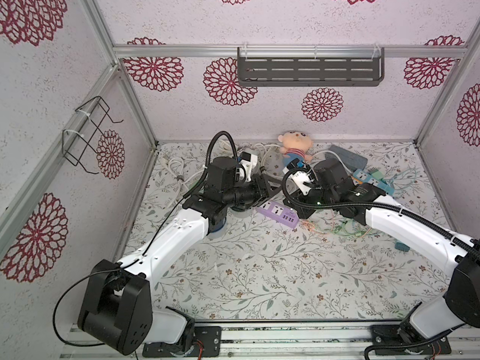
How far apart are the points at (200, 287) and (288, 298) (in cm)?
26.9
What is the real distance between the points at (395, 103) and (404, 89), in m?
0.067
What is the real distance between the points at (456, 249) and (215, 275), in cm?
66.7
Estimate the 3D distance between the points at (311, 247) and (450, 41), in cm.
83.1
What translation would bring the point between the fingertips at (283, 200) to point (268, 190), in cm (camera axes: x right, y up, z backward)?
-4.1, 3.7, 9.1
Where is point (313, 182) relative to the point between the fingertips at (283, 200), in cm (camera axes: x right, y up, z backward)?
7.3, 5.6, 9.1
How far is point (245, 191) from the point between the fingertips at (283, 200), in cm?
14.7
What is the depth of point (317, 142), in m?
1.249
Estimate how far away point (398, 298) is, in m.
0.830
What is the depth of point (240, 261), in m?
0.902
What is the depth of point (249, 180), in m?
0.727
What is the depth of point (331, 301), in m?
0.827
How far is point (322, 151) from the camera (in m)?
1.180
